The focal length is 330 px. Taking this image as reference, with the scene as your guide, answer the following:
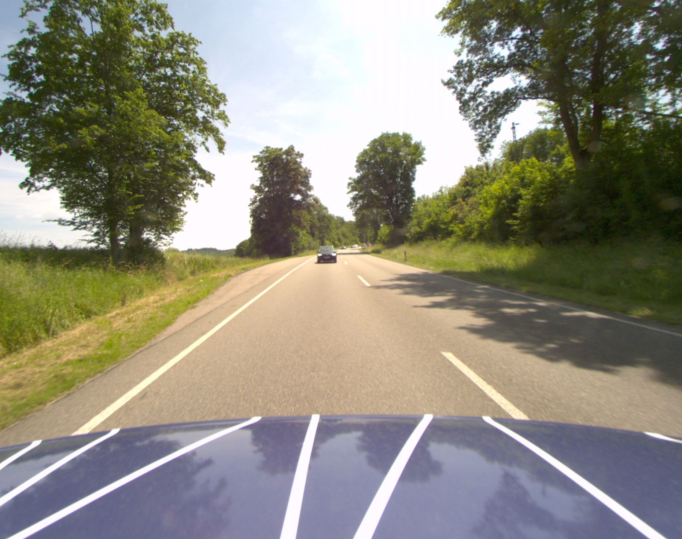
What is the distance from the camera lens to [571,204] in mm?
17939

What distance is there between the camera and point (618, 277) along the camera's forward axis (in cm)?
1078

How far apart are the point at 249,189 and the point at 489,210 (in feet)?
161

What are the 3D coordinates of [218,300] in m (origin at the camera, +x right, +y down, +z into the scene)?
(-4.00, 0.98, 10.56)

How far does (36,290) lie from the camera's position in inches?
340

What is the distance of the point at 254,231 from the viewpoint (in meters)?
58.4

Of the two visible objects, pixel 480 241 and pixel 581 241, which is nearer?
pixel 581 241

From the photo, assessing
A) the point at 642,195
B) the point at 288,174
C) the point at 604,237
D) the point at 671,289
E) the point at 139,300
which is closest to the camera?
the point at 671,289

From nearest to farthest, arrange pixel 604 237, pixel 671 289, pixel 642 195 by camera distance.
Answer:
pixel 671 289, pixel 642 195, pixel 604 237

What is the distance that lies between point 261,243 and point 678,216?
61909 millimetres

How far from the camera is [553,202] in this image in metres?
20.0

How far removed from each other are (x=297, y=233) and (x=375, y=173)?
62.1 feet

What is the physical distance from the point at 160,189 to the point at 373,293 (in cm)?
1448

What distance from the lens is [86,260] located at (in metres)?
14.4

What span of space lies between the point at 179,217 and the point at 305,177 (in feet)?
126

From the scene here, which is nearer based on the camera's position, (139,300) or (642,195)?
(139,300)

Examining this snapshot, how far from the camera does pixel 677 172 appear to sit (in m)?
15.6

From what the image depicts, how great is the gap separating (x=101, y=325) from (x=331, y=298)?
19.7 feet

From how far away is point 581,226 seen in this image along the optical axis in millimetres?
18318

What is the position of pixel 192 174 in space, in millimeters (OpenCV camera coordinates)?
(-8885, -5643, 18814)

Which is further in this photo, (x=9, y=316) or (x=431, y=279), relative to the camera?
(x=431, y=279)

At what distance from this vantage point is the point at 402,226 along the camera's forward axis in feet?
206

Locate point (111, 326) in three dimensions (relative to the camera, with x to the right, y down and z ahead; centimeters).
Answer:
(-518, 127, 720)
